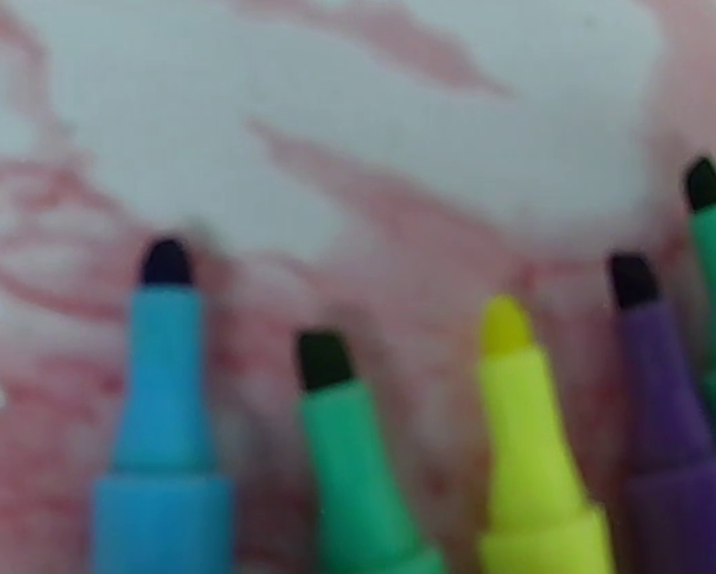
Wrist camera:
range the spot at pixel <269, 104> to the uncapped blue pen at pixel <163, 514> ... 5 centimetres.
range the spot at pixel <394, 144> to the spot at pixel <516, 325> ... 3 centimetres.
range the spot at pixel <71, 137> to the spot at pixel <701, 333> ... 8 centimetres.
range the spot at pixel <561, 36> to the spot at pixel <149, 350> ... 7 centimetres.
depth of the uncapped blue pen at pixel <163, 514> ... 9 centimetres.
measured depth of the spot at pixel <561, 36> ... 12 centimetres.
